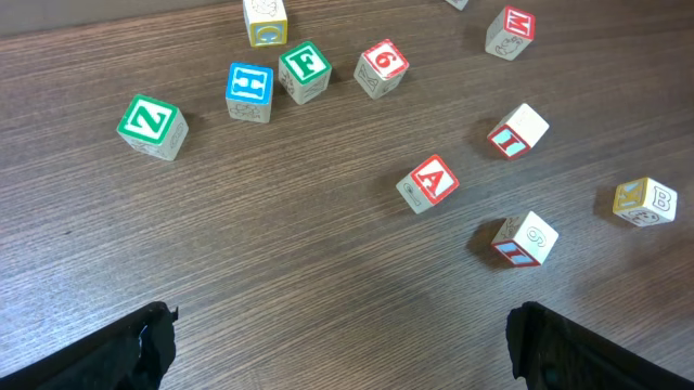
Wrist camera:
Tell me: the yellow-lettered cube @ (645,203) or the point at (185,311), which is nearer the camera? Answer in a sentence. The closer one is the point at (185,311).
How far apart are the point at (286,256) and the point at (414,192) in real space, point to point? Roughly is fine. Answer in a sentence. It comes to 0.11 m.
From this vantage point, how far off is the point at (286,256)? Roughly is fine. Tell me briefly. Roughly 0.25 m.
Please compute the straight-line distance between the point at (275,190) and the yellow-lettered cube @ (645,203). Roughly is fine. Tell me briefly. Roughly 0.31 m.
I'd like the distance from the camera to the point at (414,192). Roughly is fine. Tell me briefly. Roughly 0.27 m from the viewpoint.
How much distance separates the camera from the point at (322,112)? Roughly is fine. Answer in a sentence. That's 0.29 m.
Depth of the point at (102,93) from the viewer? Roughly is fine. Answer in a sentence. It's about 0.26 m away.
